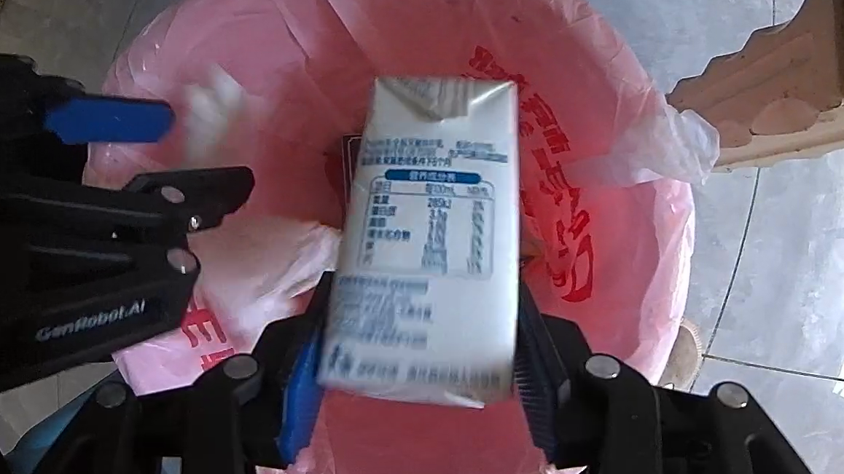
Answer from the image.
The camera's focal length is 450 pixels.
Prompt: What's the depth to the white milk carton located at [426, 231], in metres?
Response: The depth is 0.095 m.

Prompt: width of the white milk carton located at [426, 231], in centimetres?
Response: Probably around 3.9 cm.

